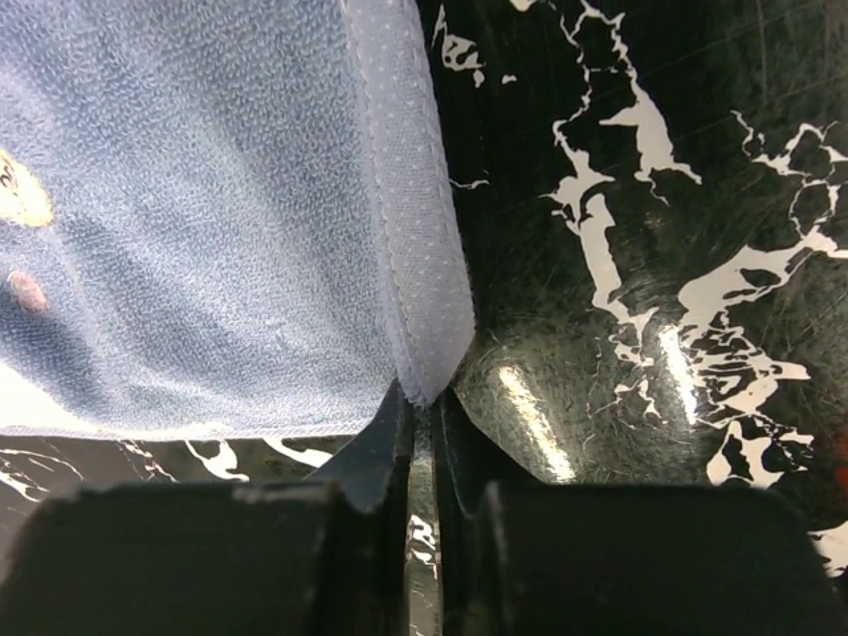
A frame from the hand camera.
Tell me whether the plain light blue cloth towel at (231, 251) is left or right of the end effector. left
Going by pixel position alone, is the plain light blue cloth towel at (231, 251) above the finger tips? yes
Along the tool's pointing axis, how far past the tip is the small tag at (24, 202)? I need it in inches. 1.0
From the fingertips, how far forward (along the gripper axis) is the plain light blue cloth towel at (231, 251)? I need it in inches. 0.6
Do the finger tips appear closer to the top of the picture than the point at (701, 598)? yes
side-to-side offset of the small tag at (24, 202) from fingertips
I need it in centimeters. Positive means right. -10.0
